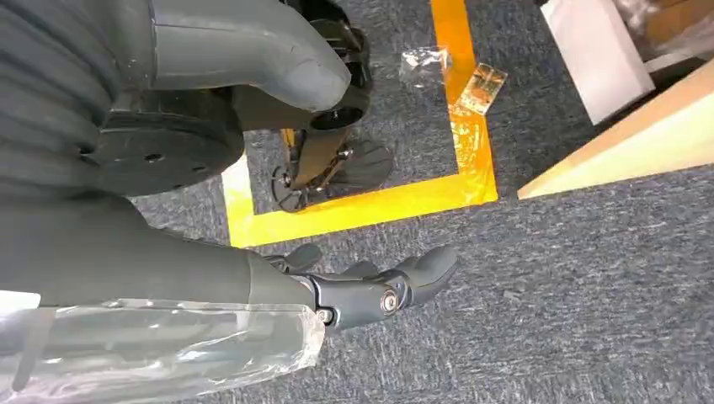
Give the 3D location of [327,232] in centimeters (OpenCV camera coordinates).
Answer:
(-5.7, 5.3, 69.1)

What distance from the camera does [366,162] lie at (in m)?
0.668

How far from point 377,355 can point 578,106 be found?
0.550 m

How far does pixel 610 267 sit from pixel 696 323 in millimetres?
139

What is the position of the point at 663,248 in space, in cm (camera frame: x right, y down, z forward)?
(47.7, 6.9, 56.2)

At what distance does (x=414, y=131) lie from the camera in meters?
0.664

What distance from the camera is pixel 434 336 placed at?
2.070 feet

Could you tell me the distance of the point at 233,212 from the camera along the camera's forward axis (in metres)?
0.742

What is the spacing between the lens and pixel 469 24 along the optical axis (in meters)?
0.655

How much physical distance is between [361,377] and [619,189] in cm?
53.9

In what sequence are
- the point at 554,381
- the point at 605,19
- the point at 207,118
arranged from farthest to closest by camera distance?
1. the point at 554,381
2. the point at 605,19
3. the point at 207,118

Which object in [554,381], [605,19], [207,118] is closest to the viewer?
[207,118]

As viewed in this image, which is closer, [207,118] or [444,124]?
[207,118]

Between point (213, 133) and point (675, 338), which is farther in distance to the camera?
point (675, 338)

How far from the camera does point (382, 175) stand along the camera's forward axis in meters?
0.664

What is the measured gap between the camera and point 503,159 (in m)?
0.625

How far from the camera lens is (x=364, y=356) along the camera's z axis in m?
0.657

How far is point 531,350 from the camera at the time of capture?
1.945 ft

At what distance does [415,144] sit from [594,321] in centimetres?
41.1

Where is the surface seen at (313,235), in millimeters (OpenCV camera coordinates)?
(-85, 59, 698)

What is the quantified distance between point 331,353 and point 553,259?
16.61 inches

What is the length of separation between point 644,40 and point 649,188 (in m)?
0.225

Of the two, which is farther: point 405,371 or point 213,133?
point 405,371
